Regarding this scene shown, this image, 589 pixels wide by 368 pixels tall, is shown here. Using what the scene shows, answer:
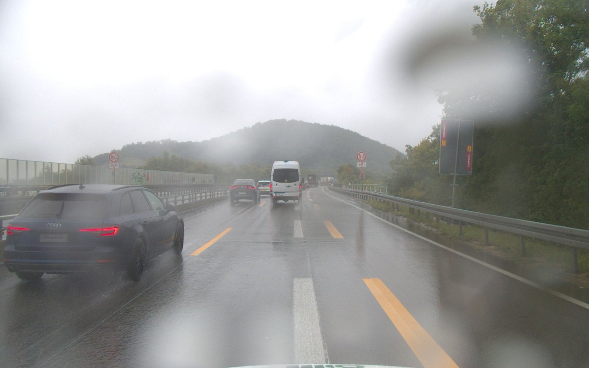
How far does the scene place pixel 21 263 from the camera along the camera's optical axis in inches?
236

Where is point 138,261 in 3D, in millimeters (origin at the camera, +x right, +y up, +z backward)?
(-2070, -987, -6375)

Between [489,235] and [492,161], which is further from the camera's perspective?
[492,161]

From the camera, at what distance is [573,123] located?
15631 mm

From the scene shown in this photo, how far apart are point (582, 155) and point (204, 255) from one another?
1184 centimetres

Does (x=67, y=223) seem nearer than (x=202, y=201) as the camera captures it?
Yes

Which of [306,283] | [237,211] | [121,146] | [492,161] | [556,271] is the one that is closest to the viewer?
[306,283]

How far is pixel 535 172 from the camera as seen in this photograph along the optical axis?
18639 mm

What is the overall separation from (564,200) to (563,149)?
5.35 feet

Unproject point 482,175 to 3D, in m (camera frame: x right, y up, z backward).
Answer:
(8.53, 0.23, -23.09)

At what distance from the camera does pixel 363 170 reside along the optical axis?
3815cm

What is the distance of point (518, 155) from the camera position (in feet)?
64.9

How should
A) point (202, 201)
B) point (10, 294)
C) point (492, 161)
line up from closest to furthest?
point (10, 294)
point (492, 161)
point (202, 201)

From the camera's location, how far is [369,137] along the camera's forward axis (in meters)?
38.0

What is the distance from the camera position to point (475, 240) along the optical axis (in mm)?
13673

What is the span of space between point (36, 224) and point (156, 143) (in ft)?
106

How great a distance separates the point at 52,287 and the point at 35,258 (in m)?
0.41

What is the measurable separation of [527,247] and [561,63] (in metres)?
9.59

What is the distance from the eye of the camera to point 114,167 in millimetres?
36238

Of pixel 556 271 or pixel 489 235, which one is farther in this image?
pixel 489 235

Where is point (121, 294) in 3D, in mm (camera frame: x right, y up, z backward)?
(-2259, -1371, -6286)

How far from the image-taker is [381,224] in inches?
1491

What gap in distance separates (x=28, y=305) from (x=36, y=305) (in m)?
0.37
